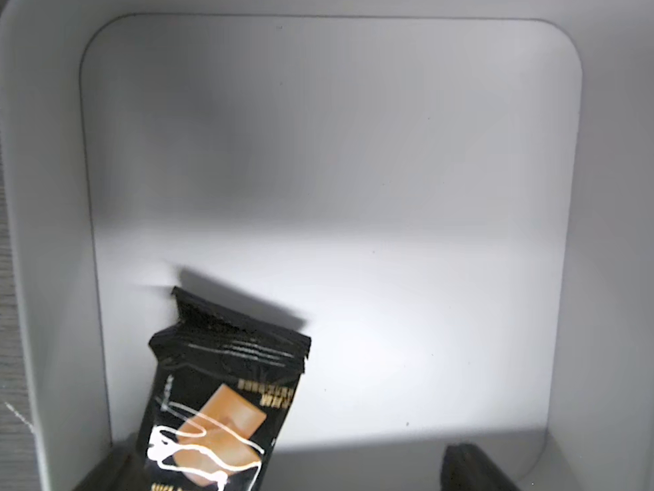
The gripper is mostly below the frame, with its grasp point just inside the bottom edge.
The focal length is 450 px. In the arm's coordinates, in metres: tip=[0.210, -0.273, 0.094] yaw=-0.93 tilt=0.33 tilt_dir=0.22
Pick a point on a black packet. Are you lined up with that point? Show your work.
Black packet: pixel (215, 442)
Where the gripper would land: (257, 359)
Gap right in the picture ≈ -0.015 m
Gap up in the picture ≈ -0.023 m
Picture right, in the arm's axes = (cos(yaw), sin(yaw)) = (cos(-0.93), sin(-0.93)) = (0.598, -0.802)
Picture up, in the arm's axes = (-sin(yaw), cos(yaw)) = (0.802, 0.598)
Move = gap right × picture right + gap up × picture up = -0.015 × (0.598, -0.802) + (-0.023) × (0.802, 0.598) = (-0.027, -0.002) m
New position = tip + move = (0.210, -0.273) + (-0.027, -0.002) = (0.183, -0.275) m
Distance to move = √((-0.027)² + (-0.002)²) = 0.027 m
Lined up (within 0.02 m)? 0.027 ≥ 0.02, so no
